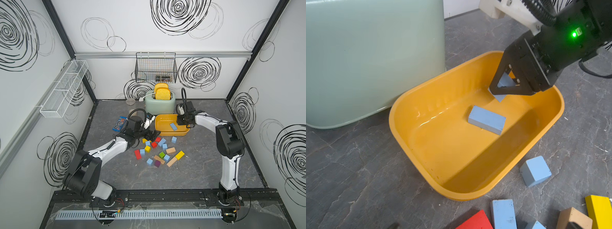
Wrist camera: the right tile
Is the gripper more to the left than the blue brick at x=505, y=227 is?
Yes

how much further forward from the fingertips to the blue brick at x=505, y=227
78 mm

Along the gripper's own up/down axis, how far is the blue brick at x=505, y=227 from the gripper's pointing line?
114 mm down

